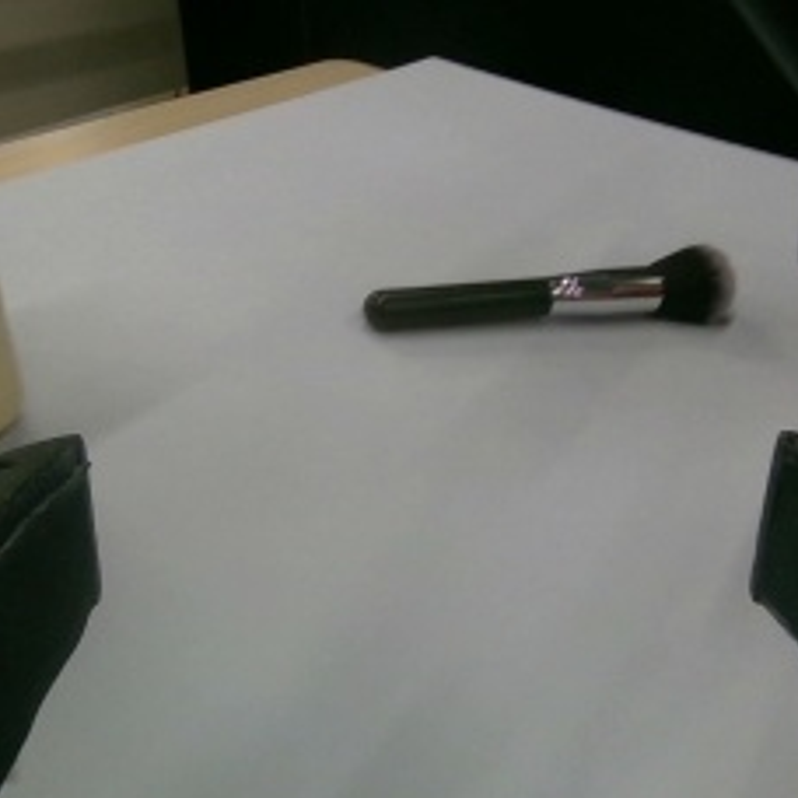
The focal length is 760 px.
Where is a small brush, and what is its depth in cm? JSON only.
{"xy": [684, 281], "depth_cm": 32.5}
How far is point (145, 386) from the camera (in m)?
0.278
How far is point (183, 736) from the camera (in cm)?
17.9
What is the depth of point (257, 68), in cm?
141.9
